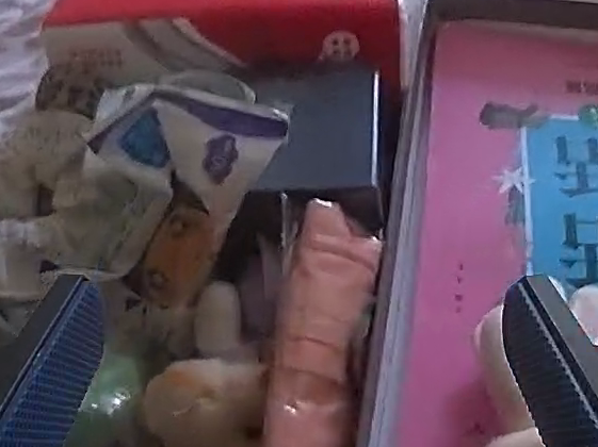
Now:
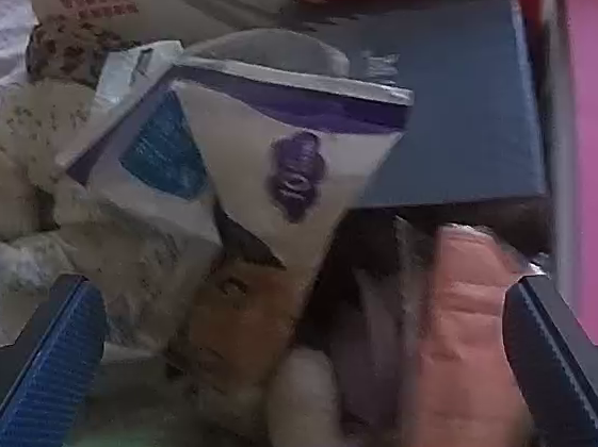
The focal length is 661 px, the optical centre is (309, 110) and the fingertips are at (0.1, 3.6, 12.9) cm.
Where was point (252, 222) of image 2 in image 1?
[192, 183]
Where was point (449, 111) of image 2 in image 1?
[321, 132]
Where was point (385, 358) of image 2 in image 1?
[271, 285]
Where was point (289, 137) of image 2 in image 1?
[218, 137]
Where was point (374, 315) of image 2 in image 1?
[267, 260]
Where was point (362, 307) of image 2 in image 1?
[260, 256]
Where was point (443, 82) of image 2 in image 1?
[321, 118]
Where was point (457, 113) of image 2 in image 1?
[326, 134]
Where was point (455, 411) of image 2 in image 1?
[310, 307]
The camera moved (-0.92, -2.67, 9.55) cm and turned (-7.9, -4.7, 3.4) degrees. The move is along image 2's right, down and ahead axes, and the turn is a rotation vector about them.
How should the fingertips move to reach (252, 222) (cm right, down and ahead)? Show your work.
Same point in image 1: (192, 183)
Lens distortion: small
With the camera's turn undone = (192, 183) rotated by (7.9, 4.7, -3.4) degrees = (250, 96)
Disparity in y = 96 - 222 = -126 px
Pixels from centre = 96 - 110 = -14 px
Depth = (focal length × move down - pixels from centre × move ahead) / disparity = (661 × (-2.67) - (-14) × 9.55) / (-126) = (-1764.87 - (-133.7)) / (-126) = -1631.17 / (-126) = 12.9 cm
Right of the camera = (x - centre x) × depth / focal length = (252 - 309) × 12.9 / 661 = -1.1 cm
Down from the camera = (y - centre y) × depth / focal length = (222 - 110) × 12.9 / 661 = 2.2 cm
From the fingertips = (right, down, depth) - fingertips = (-1.1, 2.2, 12.9) - (0.1, 3.6, 12.9) = (-1.2, -1.4, 0.0) cm
Would closing now pinch that exact spot? maybe
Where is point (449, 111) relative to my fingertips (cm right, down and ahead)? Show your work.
Same point in image 1: (321, 132)
Lens distortion: small
With the camera's turn undone = (321, 132) rotated by (7.9, 4.7, -3.4) degrees = (374, 38)
Disparity in x = 374 - 449 = -75 px
Pixels from centre = 374 - 309 = 65 px
Depth = (focal length × move right - pixels from centre × move ahead) / disparity = (661 × (-0.92) - 65 × 9.55) / (-75) = (-608.12 - 620.75) / (-75) = -1228.87 / (-75) = 16.4 cm
Right of the camera = (x - centre x) × depth / focal length = (449 - 309) × 16.4 / 661 = 3.5 cm
Down from the camera = (y - centre y) × depth / focal length = (111 - 110) × 16.4 / 661 = 0.0 cm
From the fingertips = (right, down, depth) - fingertips = (3.5, 0.0, 16.4) - (0.1, 3.6, 12.9) = (3.4, -3.6, 3.5) cm
Would closing now pinch that exact spot? no
